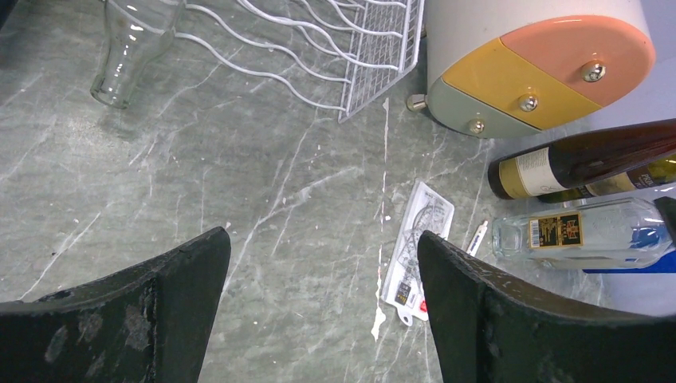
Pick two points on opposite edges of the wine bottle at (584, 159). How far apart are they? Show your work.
Actual size ≈ 6.9 cm
Opposite edges: (578, 134), (590, 183)
Size in pixels = √((590 - 578)² + (183 - 134)²) = 50 px
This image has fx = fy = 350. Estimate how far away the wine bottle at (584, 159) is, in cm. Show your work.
Distance from the camera = focal length · actual size / size in pixels = 350 · 6.9 / 50 = 48.3 cm
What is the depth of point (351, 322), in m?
0.397
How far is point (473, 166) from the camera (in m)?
0.565
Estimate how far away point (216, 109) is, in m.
0.367
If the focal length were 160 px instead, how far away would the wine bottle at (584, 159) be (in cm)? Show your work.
Distance from the camera = focal length · actual size / size in pixels = 160 · 6.9 / 50 = 22.1 cm
